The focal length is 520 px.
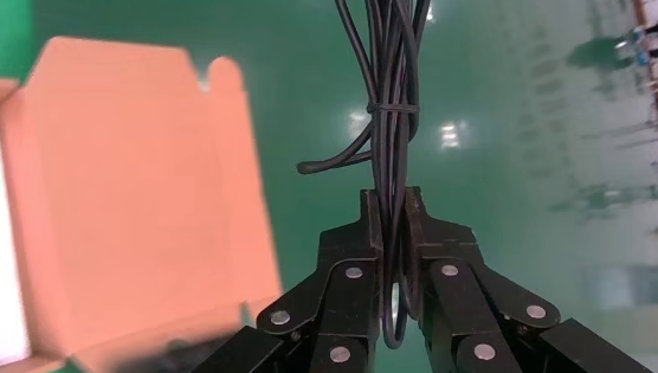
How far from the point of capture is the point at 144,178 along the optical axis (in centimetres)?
50.2

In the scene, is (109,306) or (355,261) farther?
(109,306)

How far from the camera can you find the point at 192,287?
0.518m

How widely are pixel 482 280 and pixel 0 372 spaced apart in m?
0.443

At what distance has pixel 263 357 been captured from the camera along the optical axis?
9.1cm

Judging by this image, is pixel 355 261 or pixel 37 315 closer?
pixel 355 261

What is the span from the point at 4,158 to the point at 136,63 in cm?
14.7

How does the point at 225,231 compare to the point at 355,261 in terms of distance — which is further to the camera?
the point at 225,231

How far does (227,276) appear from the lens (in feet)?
1.804

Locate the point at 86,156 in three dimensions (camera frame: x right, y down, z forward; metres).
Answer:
(-0.213, -0.026, 0.470)

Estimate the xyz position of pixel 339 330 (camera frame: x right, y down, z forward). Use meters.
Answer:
(0.002, 0.027, 0.096)

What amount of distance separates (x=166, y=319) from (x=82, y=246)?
4.04 inches

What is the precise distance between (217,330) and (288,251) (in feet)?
0.422

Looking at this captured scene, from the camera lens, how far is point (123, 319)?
0.472 metres

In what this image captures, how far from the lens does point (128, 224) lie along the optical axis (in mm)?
483

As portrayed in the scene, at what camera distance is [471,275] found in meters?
0.111

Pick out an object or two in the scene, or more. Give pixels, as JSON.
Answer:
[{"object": "cord", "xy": [391, 52]}]

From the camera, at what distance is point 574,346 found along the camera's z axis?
0.288 ft
